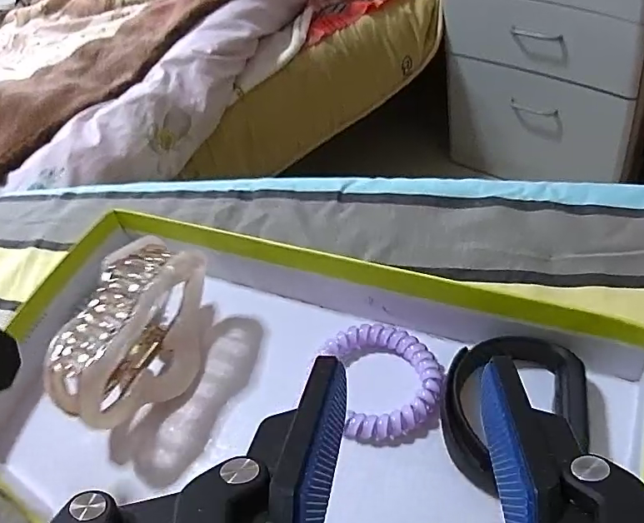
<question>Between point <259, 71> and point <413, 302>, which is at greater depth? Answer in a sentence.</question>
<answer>I'd go with point <259, 71>.</answer>
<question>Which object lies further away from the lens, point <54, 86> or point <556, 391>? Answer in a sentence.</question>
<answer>Point <54, 86> is further away.</answer>
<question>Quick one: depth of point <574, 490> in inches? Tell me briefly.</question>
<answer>Maybe 2.7 in.</answer>
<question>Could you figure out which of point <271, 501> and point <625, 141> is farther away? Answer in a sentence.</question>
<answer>It's point <625, 141>.</answer>
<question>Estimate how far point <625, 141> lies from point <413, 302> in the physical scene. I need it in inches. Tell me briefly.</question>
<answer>Somewhere around 31.1 in.</answer>
